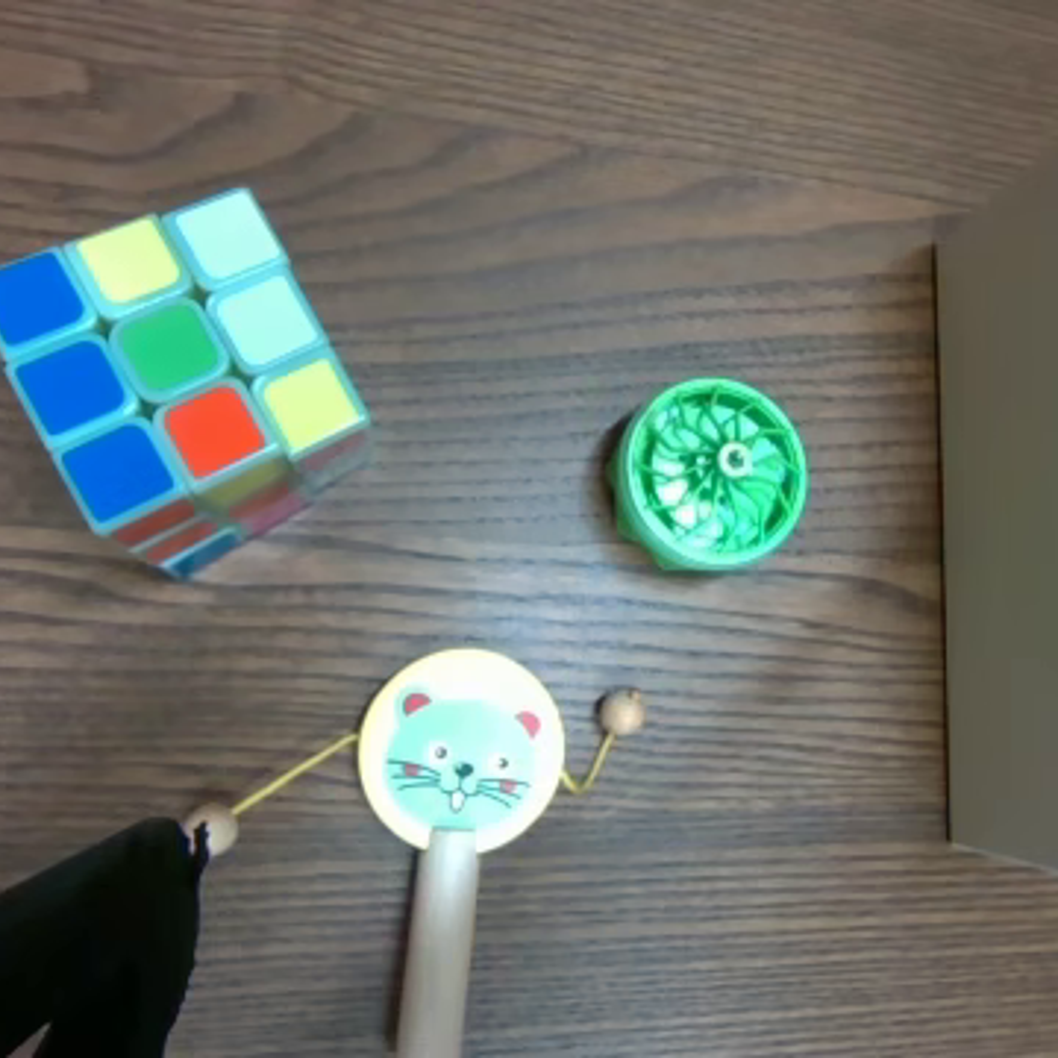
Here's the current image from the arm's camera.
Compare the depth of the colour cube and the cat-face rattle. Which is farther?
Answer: cat-face rattle
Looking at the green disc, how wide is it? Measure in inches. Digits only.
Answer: 2.1
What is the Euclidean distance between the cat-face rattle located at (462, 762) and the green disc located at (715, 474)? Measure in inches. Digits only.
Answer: 3.8
